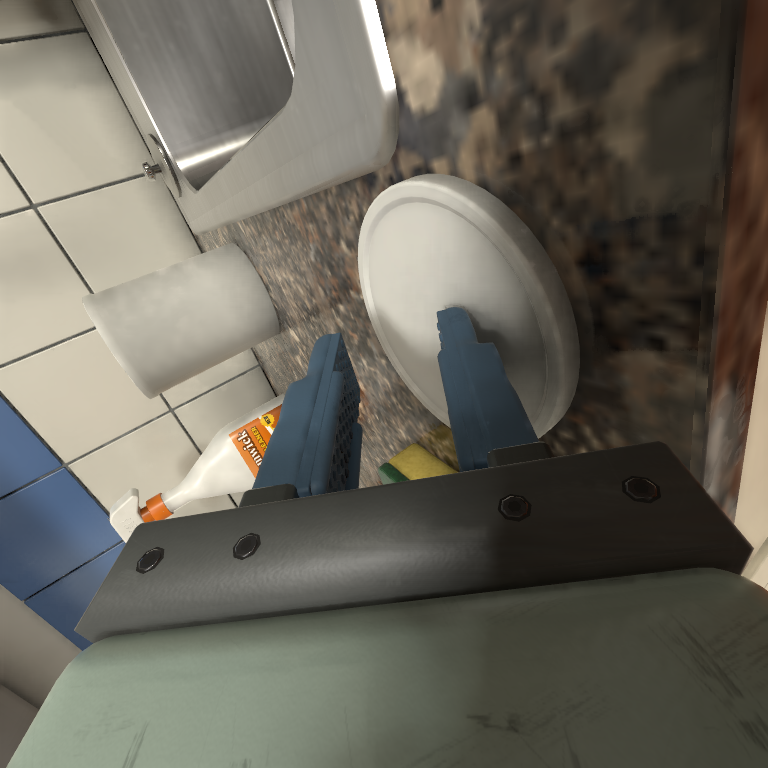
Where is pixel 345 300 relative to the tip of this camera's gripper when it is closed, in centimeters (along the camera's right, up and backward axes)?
(-2.9, 4.0, -9.3)

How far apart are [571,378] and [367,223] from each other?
0.332 feet

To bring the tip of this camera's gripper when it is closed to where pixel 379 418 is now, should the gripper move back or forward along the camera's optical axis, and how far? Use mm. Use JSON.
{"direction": "forward", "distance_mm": 152}

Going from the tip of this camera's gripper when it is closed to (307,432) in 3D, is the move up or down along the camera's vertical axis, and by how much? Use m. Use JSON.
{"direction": "down", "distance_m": 0.025}

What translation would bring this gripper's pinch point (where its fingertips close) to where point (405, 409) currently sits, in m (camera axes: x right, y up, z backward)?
(0.009, -0.028, -0.102)

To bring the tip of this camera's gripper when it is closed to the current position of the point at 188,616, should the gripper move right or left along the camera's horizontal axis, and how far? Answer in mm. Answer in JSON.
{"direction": "left", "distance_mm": 33}

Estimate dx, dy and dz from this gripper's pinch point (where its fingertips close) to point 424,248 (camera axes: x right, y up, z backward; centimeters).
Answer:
(1.0, 3.8, 0.7)

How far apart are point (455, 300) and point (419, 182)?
0.136 ft

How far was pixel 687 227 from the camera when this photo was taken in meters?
0.083

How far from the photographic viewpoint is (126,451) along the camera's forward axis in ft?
1.922

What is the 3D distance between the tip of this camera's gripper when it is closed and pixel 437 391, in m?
0.047

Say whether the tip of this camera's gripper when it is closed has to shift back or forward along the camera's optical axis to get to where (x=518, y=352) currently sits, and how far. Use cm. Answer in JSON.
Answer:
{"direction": "back", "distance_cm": 2.0}

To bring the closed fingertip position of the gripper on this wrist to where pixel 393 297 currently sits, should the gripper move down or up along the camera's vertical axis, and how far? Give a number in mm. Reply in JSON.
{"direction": "up", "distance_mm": 28}

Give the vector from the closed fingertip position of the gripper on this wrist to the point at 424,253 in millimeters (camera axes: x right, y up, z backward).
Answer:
(10, 37, 6)

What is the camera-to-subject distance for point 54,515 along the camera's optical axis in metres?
0.558

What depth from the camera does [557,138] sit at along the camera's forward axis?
9.5 centimetres

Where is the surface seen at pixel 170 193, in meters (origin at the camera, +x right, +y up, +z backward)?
(-0.290, 0.259, -0.537)

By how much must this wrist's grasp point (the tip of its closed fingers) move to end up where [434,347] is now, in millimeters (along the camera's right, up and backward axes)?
(18, 4, -21)

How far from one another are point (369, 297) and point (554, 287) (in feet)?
0.342

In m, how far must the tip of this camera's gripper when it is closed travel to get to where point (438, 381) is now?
0.041
